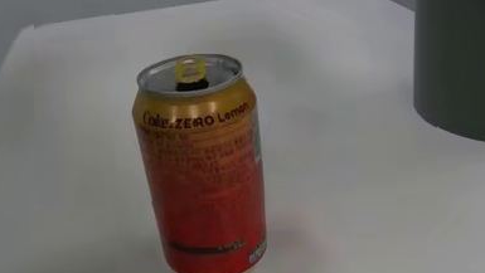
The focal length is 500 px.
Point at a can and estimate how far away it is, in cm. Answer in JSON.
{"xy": [199, 132], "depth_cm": 23.9}
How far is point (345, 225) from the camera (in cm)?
34.1
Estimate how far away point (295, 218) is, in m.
0.35
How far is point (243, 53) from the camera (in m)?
0.66
